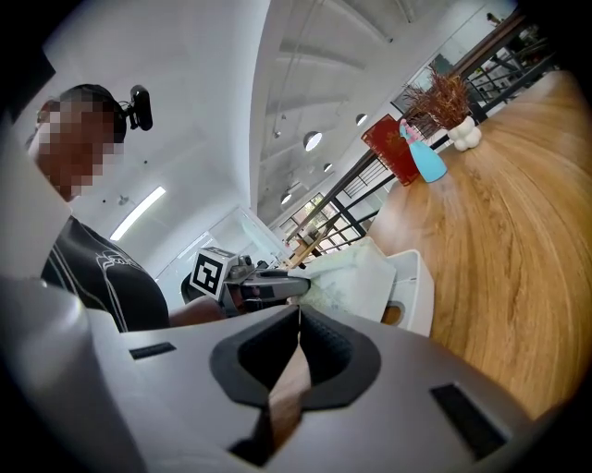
**Tell me the distance from the viewpoint to the spot at (224, 185). Use mm. Answer in a sentence.**
That's 3102 mm.

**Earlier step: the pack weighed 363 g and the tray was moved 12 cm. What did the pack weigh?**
363 g

**Compare the depth of the spot at (373, 228) and the spot at (423, 213). Which is farther? Answer in a sentence.**
The spot at (373, 228), it's more distant.

**If I'm looking through this camera, how far away is the point near (357, 270)? Use mm. Answer in a sentence.**
That's 166 mm.

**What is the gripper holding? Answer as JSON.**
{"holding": null}

**Please compare the point near (417, 288) and the spot at (404, 139) and say which is nearer to the camera. Answer in a sentence.**
The point near (417, 288) is closest.

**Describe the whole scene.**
A person in a dark top, with a camera on their head and their face blurred out, is next to a wooden table in a bright room with white walls. A second gripper with a black-and-white marker cube is beside a pale pack and a white tray. Farther along the table are a red object, a blue bottle with a pink top and dried stems in a white bubbly vase.

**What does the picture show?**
A wide-angle gripper view of a wooden table with a few items on it and a person operating another gripper beside it.

